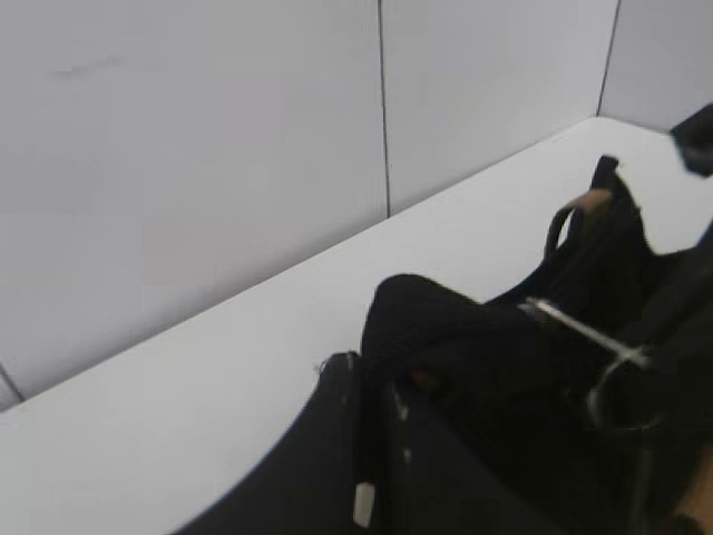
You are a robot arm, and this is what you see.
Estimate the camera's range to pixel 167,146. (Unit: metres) Its depth is about 0.423 metres.
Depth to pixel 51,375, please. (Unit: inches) Depth: 17.9 inches.
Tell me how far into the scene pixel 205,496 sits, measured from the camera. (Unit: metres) Looks like 0.358 metres.
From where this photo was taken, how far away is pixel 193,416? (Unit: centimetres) Roughly 40.9 centimetres.
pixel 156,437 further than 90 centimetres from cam No.
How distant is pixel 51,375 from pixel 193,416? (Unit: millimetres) The distance is about 138 millimetres.
